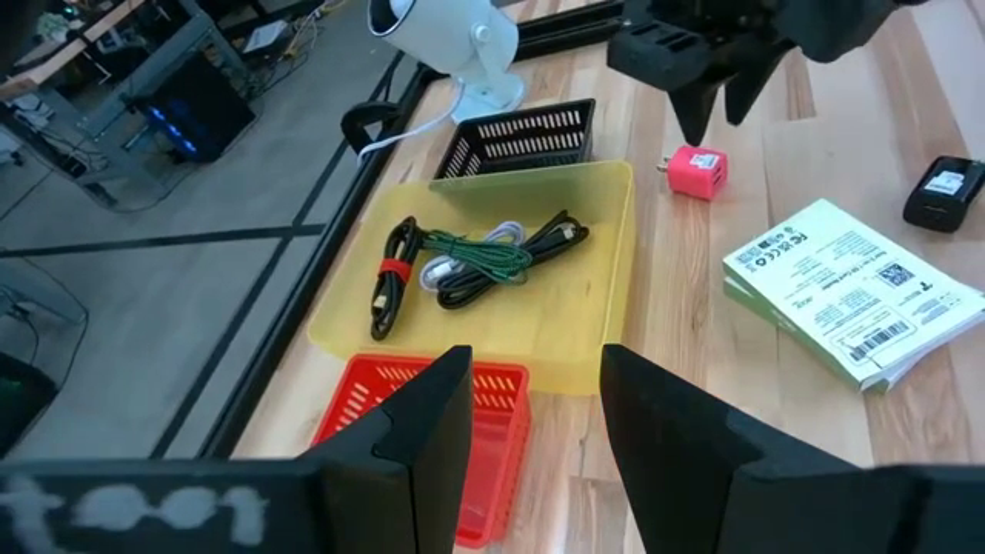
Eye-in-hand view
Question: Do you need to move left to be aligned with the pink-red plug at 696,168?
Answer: no

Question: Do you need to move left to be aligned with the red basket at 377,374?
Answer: yes

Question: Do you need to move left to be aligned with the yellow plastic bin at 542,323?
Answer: no

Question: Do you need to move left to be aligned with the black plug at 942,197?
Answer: no

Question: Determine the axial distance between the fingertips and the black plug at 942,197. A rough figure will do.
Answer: 23 centimetres

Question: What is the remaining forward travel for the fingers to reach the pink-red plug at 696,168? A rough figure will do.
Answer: 32 centimetres

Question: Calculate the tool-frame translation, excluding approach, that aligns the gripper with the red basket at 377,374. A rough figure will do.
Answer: left by 10 centimetres, then down by 15 centimetres

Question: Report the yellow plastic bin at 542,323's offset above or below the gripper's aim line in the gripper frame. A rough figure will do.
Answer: down by 12 centimetres

